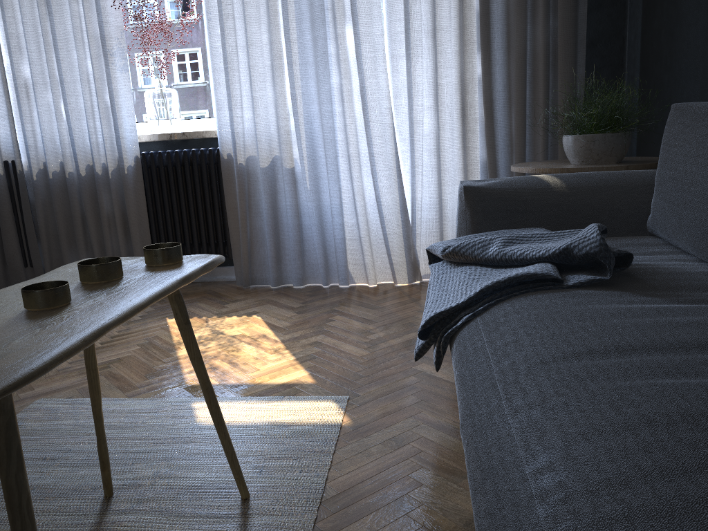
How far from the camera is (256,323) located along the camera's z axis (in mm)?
2633

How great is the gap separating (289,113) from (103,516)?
223cm

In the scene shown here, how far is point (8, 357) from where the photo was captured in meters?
0.68

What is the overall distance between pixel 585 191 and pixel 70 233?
106 inches

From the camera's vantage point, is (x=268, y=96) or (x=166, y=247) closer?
(x=166, y=247)

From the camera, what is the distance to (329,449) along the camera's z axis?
1.53 metres

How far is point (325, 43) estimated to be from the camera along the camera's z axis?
116 inches

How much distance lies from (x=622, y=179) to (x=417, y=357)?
0.93 metres

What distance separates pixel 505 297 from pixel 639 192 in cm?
81

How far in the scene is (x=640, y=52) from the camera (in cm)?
284

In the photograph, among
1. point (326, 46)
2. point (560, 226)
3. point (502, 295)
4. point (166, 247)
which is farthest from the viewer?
point (326, 46)

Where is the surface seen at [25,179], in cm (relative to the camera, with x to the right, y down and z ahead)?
(-178, -52, 333)

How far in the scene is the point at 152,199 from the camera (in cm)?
334

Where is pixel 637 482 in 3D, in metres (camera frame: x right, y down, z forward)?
(0.29, 0.21, 0.62)

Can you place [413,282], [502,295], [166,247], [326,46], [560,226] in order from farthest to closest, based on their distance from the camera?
[413,282] → [326,46] → [560,226] → [502,295] → [166,247]

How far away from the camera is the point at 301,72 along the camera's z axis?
3001 mm

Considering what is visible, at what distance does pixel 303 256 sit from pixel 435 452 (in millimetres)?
1867

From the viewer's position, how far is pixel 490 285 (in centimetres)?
135

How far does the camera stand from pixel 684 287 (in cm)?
126

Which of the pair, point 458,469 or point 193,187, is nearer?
point 458,469

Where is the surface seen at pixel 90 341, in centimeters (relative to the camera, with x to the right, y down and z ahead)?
(-32, 8, 75)

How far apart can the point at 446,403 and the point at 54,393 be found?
1271mm
